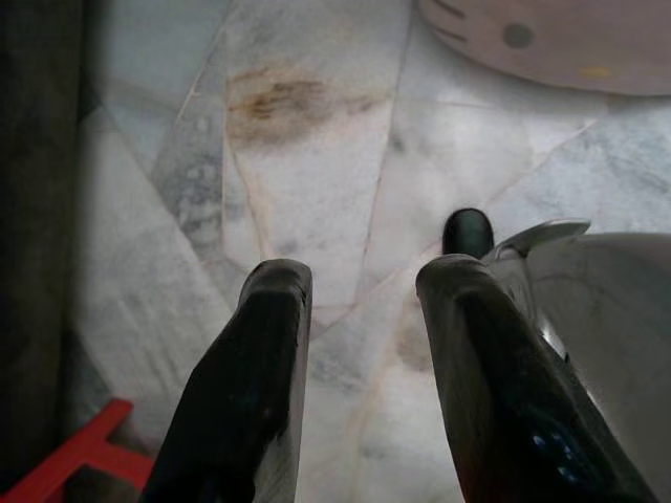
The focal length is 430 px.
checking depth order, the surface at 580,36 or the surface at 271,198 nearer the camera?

The surface at 580,36

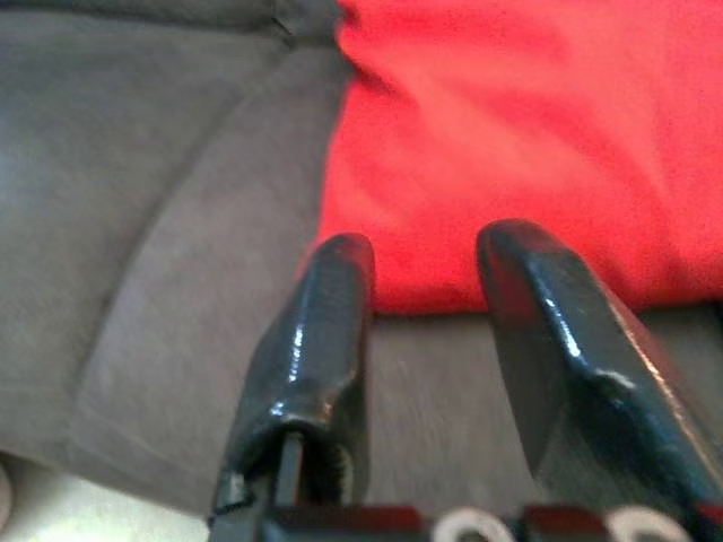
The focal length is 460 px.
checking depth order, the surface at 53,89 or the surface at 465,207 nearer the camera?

The surface at 465,207

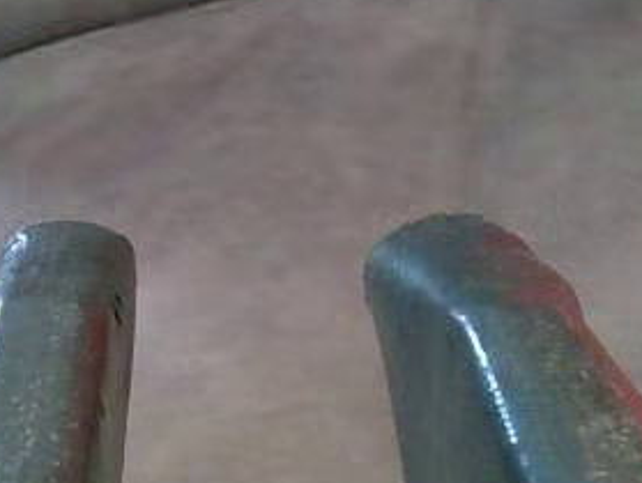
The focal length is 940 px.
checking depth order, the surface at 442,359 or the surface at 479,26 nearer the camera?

The surface at 442,359

